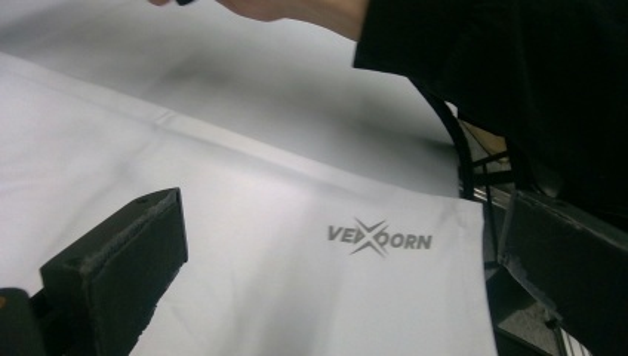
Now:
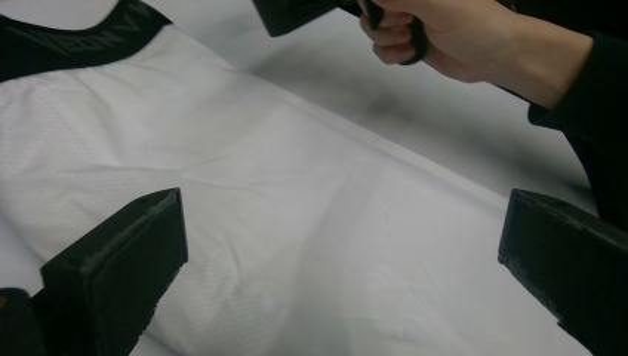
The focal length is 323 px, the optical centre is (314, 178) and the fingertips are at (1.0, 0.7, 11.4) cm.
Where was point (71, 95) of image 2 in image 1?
out of view
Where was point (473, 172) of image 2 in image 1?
[304, 144]
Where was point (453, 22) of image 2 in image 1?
out of view
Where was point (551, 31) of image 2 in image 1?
out of view
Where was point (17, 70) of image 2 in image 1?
out of view
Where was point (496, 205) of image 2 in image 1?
[330, 181]
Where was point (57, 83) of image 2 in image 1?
out of view
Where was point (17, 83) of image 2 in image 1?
out of view
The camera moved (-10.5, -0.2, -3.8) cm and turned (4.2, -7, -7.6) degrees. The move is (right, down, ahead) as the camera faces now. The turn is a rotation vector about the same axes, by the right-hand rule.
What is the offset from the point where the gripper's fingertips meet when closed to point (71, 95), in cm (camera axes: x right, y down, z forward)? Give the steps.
Same point in image 1: out of view, so can't triangulate
Estimated depth ≈ 16.5 cm
Right of the camera = (x − centre x) × depth ÷ focal length = (71 − 314) × 16.5 ÷ 323 = -12.4 cm
Down from the camera = (y − centre y) × depth ÷ focal length = (95 − 178) × 16.5 ÷ 323 = -4.2 cm
From the fingertips = (right, down, depth) − fingertips = (-12.4, -4.2, 16.5) − (1.0, 0.7, 11.4) = (-13.4, -4.9, 5.1) cm
If I closed now, would that point be between the fingertips? no
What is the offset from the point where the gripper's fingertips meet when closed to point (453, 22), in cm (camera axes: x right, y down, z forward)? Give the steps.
Same point in image 1: out of view, so can't triangulate
Estimated depth ≈ 20.8 cm
Right of the camera ≈ 9.1 cm
Down from the camera ≈ -10.1 cm
From the fingertips = (right, down, depth) − fingertips = (9.1, -10.1, 20.8) − (1.0, 0.7, 11.4) = (8.1, -10.8, 9.4) cm
If I closed now, would that point be between the fingertips? no
